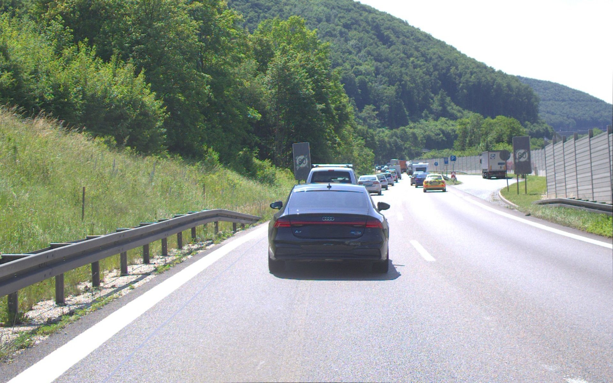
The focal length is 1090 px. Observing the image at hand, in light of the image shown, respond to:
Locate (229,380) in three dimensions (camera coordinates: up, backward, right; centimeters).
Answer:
(-143, -820, -57)

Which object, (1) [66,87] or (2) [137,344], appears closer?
(2) [137,344]

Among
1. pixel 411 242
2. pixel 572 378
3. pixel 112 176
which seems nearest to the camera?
pixel 572 378

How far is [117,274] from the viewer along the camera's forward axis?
17600 millimetres

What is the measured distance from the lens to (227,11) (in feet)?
242

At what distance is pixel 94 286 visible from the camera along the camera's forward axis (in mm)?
16244

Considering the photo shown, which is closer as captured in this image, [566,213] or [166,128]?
[566,213]

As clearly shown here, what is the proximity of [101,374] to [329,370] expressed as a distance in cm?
178

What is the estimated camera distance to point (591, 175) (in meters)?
44.9

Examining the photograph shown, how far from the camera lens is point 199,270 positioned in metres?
17.7

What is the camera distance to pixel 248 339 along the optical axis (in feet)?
33.4

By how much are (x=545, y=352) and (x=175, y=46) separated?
59106 mm

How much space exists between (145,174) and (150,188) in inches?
153

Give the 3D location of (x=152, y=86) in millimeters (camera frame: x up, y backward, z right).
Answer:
(5253, -56884, -7906)

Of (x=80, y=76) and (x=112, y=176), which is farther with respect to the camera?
(x=80, y=76)

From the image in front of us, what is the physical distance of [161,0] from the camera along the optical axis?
2613 inches

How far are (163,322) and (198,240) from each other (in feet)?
47.3

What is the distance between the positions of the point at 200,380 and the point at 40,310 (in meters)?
5.36

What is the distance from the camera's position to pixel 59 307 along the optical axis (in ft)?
43.8

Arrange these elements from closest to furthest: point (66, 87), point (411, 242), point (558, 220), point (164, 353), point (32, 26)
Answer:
point (164, 353) < point (411, 242) < point (558, 220) < point (66, 87) < point (32, 26)

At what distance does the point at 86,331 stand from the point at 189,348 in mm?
1526

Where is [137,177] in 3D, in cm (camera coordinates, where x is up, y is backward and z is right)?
(34, -3827, -585)

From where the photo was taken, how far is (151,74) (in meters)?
57.2
